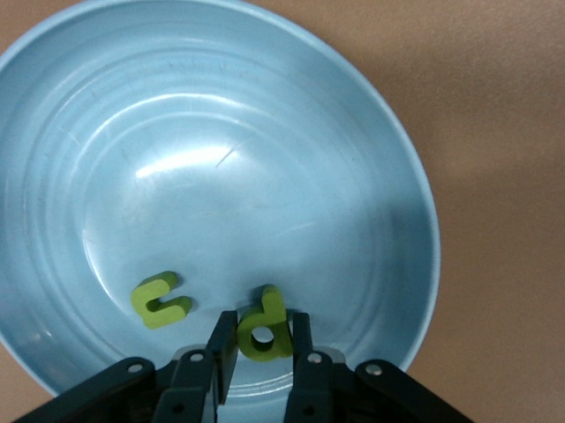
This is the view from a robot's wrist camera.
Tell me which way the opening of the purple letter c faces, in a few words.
Right, but it's green, not purple.

The blue plate located at (371, 176): less than 0.29 m from camera? Return a boolean.
True

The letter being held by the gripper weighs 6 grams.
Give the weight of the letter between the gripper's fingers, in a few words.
6 grams

What distance is the green letter located at (265, 326) from the camera at (m)?
0.151 m

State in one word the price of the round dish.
Unknown

From where this photo was taken, how far away is the spot at pixel (474, 91) (m)?
0.130 m

0.25 m: is the spot at pixel (468, 269) farther than that from the camera? Return a boolean.
False

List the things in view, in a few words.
Plate, two letters, gripper fingers, brown surface.

